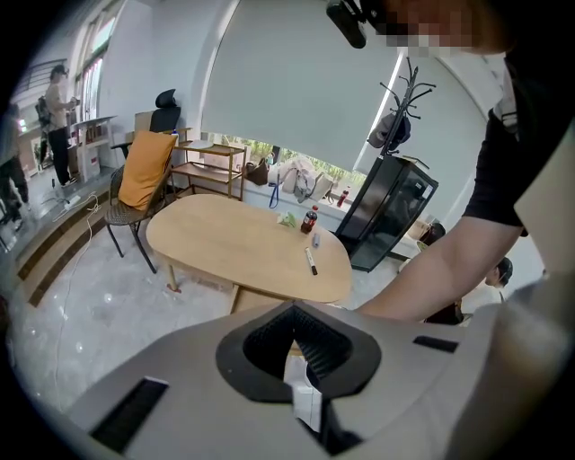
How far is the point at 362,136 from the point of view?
3.564 feet

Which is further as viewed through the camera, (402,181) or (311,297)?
(402,181)

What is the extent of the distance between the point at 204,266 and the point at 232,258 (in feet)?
0.34

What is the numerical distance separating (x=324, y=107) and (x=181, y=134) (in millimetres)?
1370

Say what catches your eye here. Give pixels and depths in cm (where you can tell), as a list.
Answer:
- black cabinet (386, 211): 90.1 cm
- orange cover (145, 175)

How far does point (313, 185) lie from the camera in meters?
1.26

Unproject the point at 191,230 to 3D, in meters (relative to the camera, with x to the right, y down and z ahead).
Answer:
(-0.426, -0.004, 0.513)

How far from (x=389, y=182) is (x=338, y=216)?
65.6cm

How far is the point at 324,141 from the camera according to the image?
3.845 feet

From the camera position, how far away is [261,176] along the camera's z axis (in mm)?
1235

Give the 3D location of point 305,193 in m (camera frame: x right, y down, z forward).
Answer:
(0.149, -0.362, 1.268)

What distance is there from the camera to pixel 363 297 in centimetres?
107.4

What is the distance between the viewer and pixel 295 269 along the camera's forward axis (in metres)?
0.53

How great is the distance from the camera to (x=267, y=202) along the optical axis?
4.624 ft

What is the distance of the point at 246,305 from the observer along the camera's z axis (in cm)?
46.5

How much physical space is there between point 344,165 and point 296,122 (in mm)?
646

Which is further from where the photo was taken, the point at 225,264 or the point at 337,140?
the point at 337,140
